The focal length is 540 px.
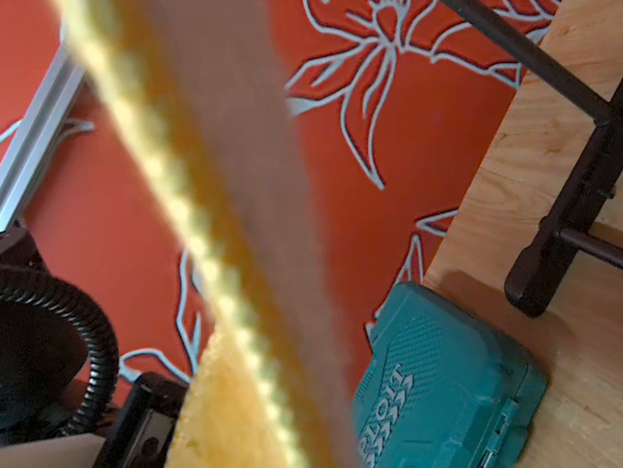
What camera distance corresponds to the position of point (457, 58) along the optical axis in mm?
636

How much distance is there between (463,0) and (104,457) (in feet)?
1.085

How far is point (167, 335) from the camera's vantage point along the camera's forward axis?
61.6 centimetres

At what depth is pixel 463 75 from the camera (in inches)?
25.26

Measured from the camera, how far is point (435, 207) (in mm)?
665

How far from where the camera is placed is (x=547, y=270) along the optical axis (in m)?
0.414

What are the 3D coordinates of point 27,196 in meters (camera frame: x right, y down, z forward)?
(-0.280, -0.036, 0.547)

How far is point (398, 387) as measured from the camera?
45.9cm

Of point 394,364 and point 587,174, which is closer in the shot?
point 587,174

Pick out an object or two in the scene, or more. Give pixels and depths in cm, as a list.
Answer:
- green case (443, 413): 39.3 cm

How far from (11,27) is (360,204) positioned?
0.398 metres

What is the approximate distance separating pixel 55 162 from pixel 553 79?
0.473m

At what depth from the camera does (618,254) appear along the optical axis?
358 millimetres

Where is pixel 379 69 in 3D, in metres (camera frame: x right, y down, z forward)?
(0.081, -0.182, 0.617)

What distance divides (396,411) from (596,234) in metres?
0.207

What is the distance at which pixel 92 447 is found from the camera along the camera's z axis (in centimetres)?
16.8

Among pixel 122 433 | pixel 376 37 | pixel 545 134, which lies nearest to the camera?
pixel 122 433

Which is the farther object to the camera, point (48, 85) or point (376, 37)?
point (376, 37)
